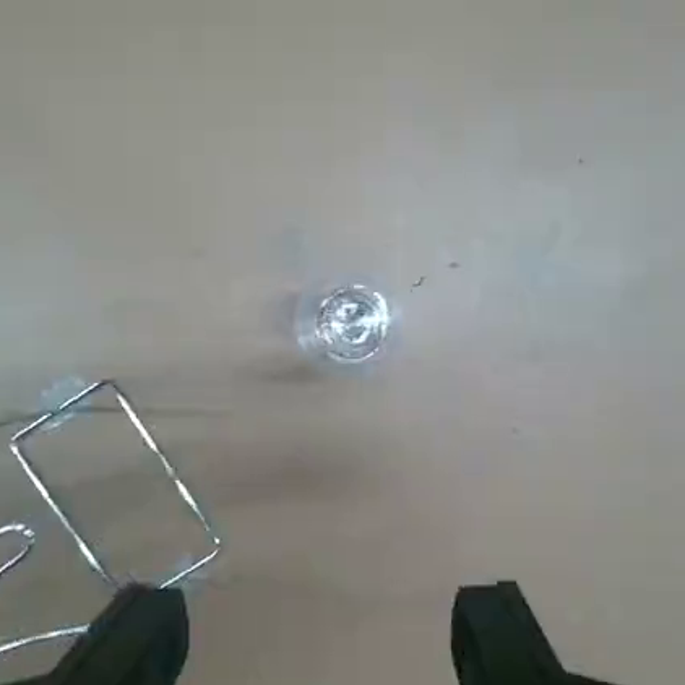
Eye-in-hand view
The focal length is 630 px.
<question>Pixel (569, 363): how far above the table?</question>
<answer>~0.0 cm.</answer>
